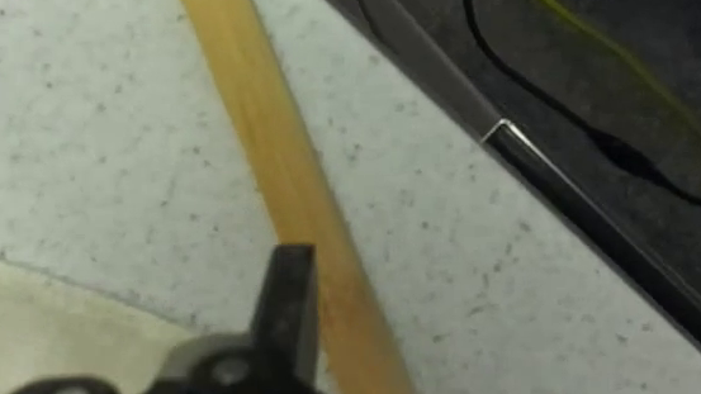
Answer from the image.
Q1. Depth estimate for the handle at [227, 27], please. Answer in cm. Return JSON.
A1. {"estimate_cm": 21.1}

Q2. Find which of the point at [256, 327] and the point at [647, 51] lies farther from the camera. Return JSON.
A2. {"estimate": "point at [647, 51]"}

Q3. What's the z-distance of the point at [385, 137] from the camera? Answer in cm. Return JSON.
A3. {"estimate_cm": 22.5}

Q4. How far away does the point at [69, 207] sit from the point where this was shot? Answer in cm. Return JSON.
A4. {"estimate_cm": 22.7}

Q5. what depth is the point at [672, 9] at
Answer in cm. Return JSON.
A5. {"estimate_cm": 105.1}

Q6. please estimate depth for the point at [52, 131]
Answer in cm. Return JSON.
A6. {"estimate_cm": 22.1}

